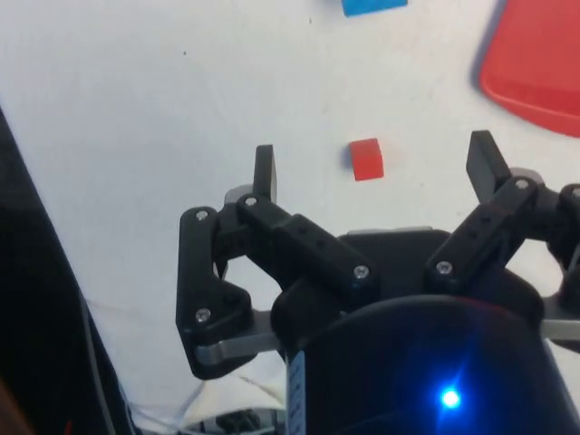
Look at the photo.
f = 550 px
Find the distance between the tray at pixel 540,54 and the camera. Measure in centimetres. 49.6 centimetres.
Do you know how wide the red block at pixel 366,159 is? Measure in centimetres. I'd estimate 2.9 centimetres.
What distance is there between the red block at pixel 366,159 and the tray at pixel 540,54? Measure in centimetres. About 17.9 centimetres.
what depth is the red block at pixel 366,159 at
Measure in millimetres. Roughly 547 millimetres from the viewpoint.
